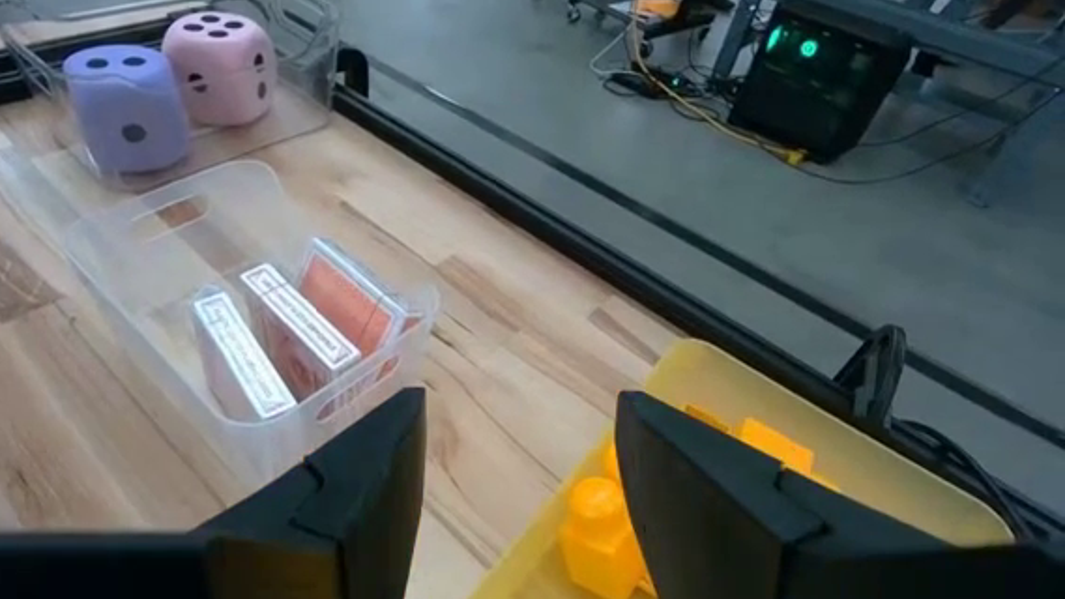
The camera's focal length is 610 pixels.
Does the purple die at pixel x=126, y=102 measure less than 2 in in width? True or false? false
Which way should someone move the purple die so it appears centred left-to-right in the photo, with the camera unchanged? right
